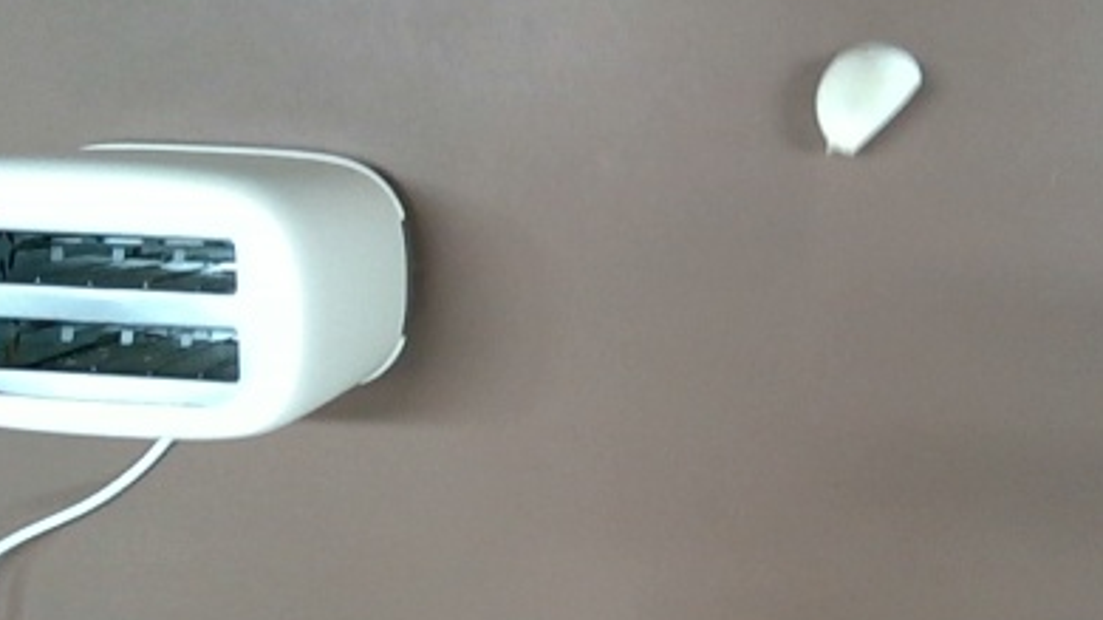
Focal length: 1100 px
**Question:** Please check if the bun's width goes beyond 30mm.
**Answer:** yes

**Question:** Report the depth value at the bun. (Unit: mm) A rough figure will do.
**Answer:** 610mm

